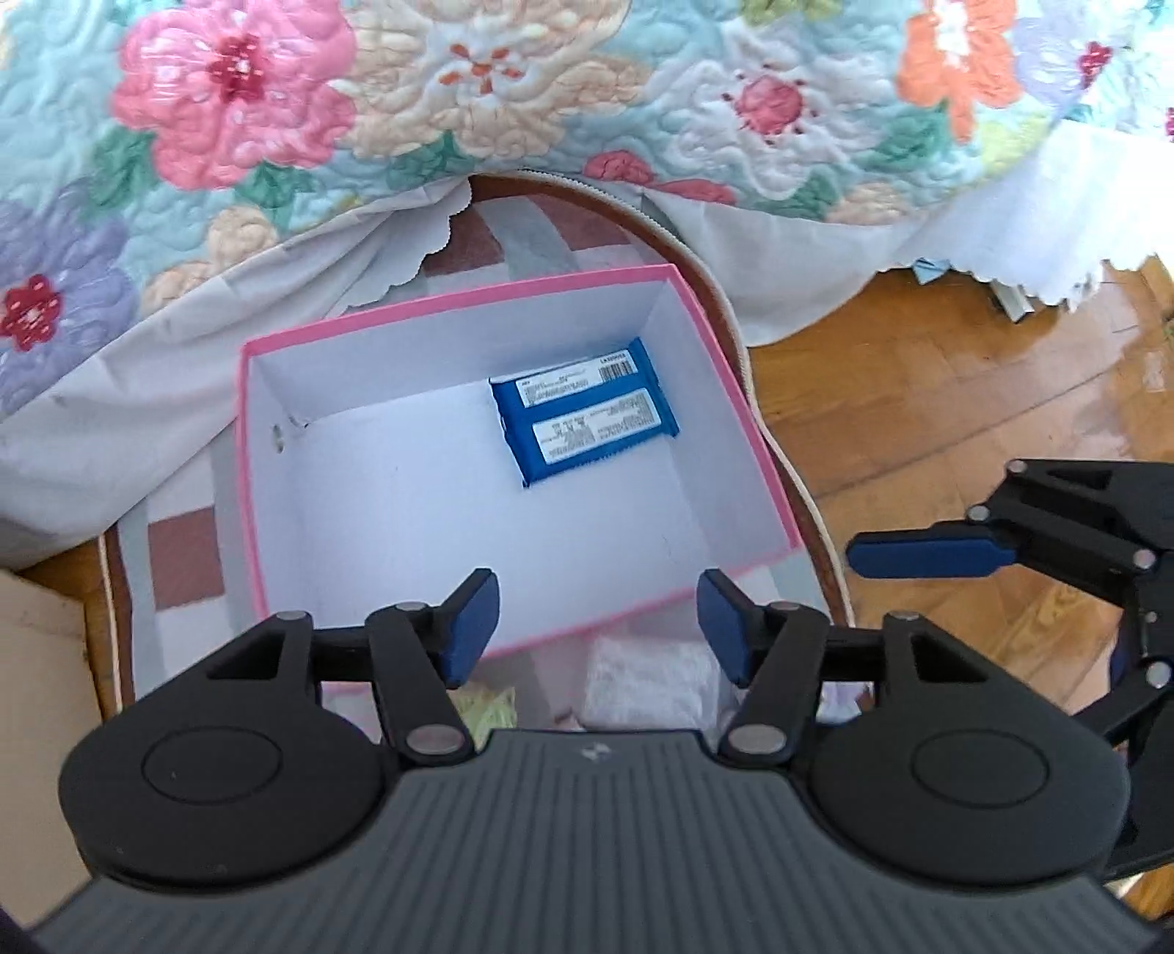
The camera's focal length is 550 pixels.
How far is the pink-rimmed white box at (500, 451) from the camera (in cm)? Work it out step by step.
Real span: about 23.3 cm
Edges: (466, 291), (542, 642)
Apparent span = sqrt((542 - 466)^2 + (642 - 291)^2) = 359 px
Distance = focal length * real span / apparent span = 550 * 23.3 / 359 = 35.7 cm
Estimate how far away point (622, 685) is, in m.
0.322
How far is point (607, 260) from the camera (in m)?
0.412
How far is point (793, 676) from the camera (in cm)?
7.4
